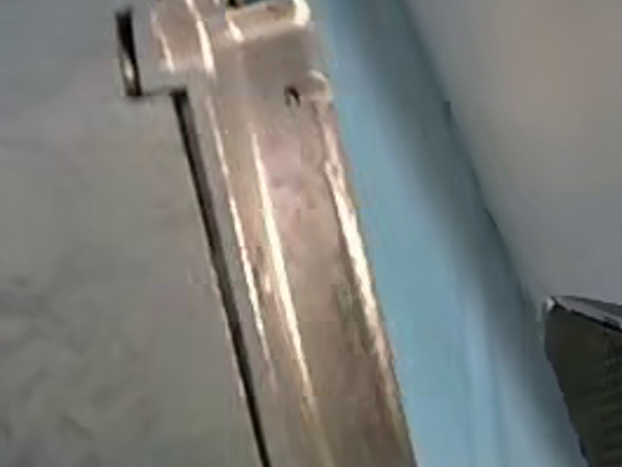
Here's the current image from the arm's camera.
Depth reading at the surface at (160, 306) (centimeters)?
7.4 cm

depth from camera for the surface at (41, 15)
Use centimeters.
7.7 cm

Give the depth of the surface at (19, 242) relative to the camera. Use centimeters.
7.2 cm

